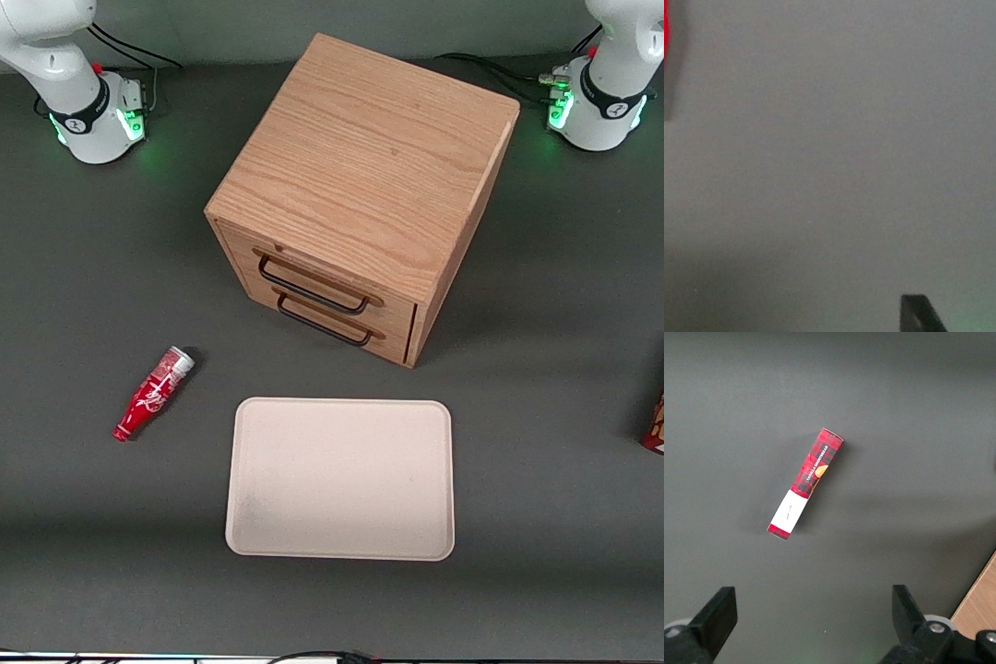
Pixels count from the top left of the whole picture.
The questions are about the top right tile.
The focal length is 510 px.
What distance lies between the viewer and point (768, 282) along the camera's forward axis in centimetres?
68.6

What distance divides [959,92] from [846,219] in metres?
0.216

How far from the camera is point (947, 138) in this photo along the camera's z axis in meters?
0.669

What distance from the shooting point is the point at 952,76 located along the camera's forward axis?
0.652m

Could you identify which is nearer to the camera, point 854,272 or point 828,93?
point 828,93

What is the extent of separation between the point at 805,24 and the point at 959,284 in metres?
0.399

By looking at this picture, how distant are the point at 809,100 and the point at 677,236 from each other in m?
0.247

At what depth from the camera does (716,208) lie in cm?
65.8

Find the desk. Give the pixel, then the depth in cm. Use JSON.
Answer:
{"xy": [943, 101], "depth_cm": 65.8}

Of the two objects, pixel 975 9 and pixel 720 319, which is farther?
pixel 720 319

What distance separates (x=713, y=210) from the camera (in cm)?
65.8

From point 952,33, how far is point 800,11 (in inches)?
7.52

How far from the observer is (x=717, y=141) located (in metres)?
0.640

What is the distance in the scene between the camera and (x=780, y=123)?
0.642m

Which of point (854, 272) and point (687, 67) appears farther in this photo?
point (854, 272)

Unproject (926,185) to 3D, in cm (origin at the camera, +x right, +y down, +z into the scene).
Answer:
(12.2, 2.4, 67.9)

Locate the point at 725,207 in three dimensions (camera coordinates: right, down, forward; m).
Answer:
(-0.136, 0.054, 0.658)

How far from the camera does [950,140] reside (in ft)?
2.197
